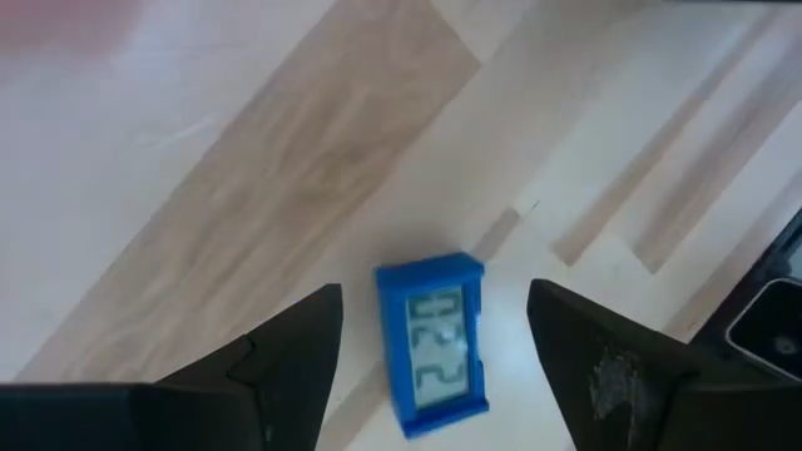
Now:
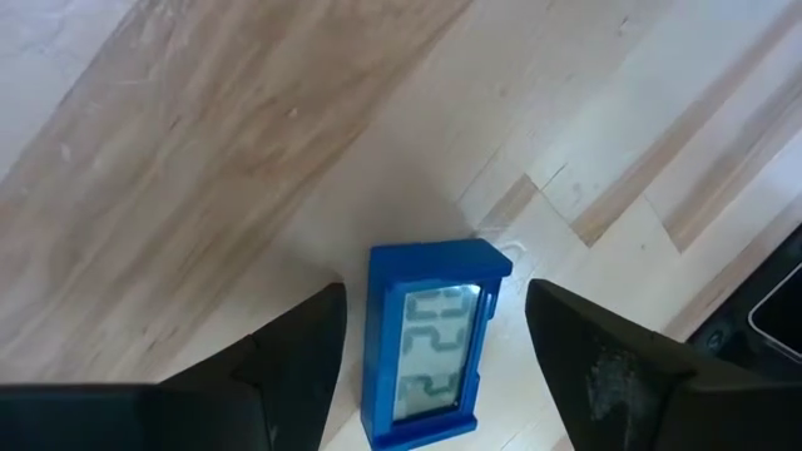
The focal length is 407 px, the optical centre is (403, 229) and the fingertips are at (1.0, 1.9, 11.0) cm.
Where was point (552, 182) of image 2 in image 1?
[531, 213]
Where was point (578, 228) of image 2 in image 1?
[558, 251]
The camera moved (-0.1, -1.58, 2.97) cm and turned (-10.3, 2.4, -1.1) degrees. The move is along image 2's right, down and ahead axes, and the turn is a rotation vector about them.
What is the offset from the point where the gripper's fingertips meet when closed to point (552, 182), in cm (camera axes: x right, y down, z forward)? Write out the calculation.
Same point in image 1: (531, 213)
Lens distortion: small
Corrected for the turn = (531, 213) rotated by (10.3, -2.4, 1.1) degrees = (516, 141)
Shift in y = 141 - 182 = -41 px
Pixels from centre = 141 - 229 = -88 px
Depth = (focal length * move down - pixels from centre * move ahead) / shift = (407 * (-1.58) - (-88) * 2.97) / (-41) = (-643.06 - (-261.36)) / (-41) = -381.7 / (-41) = 9.3 cm
Right of the camera = (x - centre x) * depth / focal length = (552 - 403) * 9.3 / 407 = 3.4 cm
Down from the camera = (y - centre y) * depth / focal length = (182 - 229) * 9.3 / 407 = -1.1 cm
From the fingertips = (right, down, depth) - fingertips = (3.4, -1.1, 9.3) - (1.0, 1.9, 11.0) = (2.4, -3.0, -1.7) cm
Between the fingers? no
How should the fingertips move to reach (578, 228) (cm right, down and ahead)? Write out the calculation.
Same point in image 1: (558, 251)
Lens distortion: small
Corrected for the turn = (558, 251) rotated by (10.3, -2.4, 1.1) degrees = (540, 181)
Shift in y = 181 - 228 = -47 px
Pixels from centre = 181 - 229 = -48 px
Depth = (focal length * move down - pixels from centre * move ahead) / shift = (407 * (-1.58) - (-48) * 2.97) / (-47) = (-643.06 - (-142.56)) / (-47) = -500.5 / (-47) = 10.6 cm
Right of the camera = (x - centre x) * depth / focal length = (578 - 403) * 10.6 / 407 = 4.6 cm
Down from the camera = (y - centre y) * depth / focal length = (228 - 229) * 10.6 / 407 = 0.0 cm
From the fingertips = (right, down, depth) - fingertips = (4.6, 0.0, 10.6) - (1.0, 1.9, 11.0) = (3.6, -1.9, -0.4) cm
Between the fingers? no
